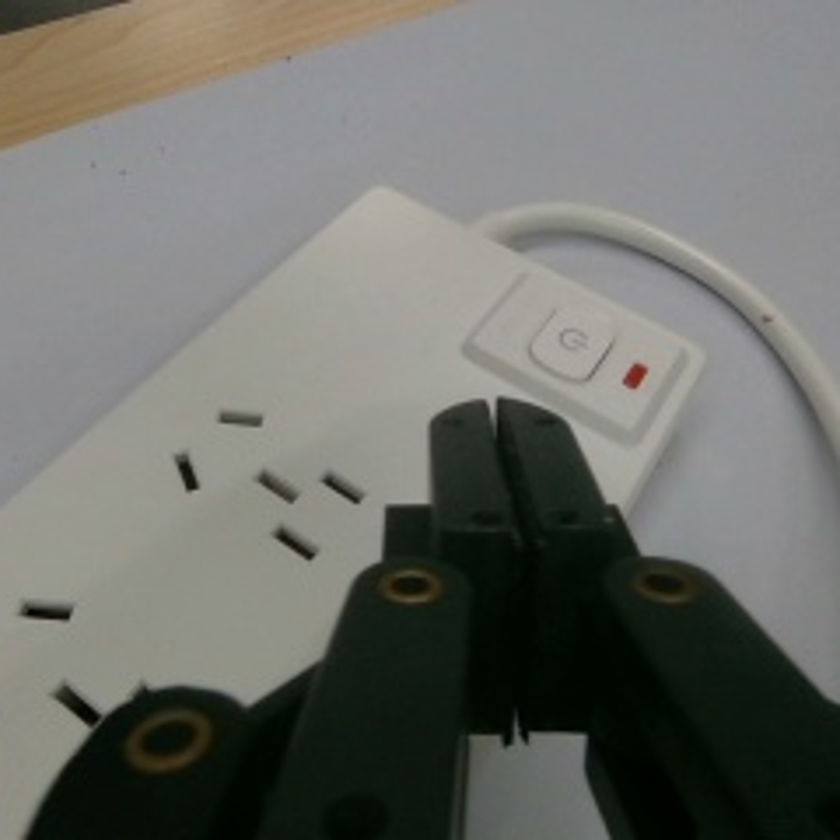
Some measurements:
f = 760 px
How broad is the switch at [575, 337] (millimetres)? roughly 12 mm
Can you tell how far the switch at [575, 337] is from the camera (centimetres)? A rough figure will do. Roughly 15 cm.
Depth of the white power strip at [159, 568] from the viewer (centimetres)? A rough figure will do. Somewhere near 12 cm.
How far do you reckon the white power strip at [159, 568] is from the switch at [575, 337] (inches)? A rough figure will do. Approximately 3 in.
